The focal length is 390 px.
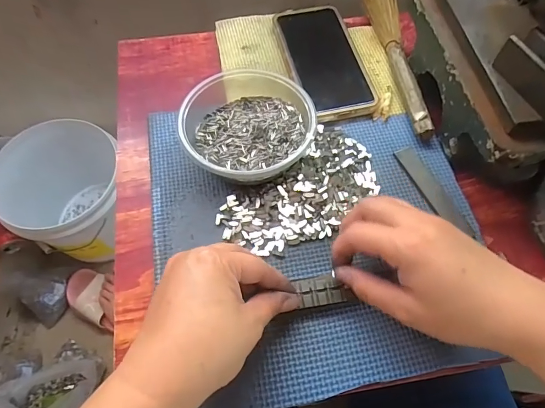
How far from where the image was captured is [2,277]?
33.89 inches

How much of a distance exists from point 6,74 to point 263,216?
28.16 inches

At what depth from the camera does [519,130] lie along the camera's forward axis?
0.972 ft

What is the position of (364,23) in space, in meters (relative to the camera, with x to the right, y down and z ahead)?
(0.111, -0.217, 0.468)

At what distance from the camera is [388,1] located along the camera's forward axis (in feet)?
1.492

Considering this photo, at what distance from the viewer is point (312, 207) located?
1.085ft

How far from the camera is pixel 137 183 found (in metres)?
0.364

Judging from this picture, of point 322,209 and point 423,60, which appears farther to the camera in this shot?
point 423,60

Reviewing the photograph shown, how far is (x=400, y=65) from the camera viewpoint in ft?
1.319

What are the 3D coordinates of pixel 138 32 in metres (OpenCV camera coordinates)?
(-0.233, -0.298, 0.675)

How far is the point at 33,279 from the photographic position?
924 millimetres

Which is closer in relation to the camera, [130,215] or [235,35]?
[130,215]

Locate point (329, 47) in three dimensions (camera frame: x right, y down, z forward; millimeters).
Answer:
(61, -168, 418)

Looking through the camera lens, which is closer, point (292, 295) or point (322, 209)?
point (292, 295)

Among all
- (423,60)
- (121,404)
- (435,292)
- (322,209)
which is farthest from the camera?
(423,60)

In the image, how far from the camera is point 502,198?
366 millimetres

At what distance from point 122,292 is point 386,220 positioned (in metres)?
0.214

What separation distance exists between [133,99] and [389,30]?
0.291m

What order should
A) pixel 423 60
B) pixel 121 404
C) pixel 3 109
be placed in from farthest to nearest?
pixel 3 109 → pixel 423 60 → pixel 121 404

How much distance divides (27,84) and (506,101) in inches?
32.09

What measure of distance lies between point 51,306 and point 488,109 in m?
0.947

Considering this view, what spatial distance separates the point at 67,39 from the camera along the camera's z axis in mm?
668

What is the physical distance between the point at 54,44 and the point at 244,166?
55.0 cm
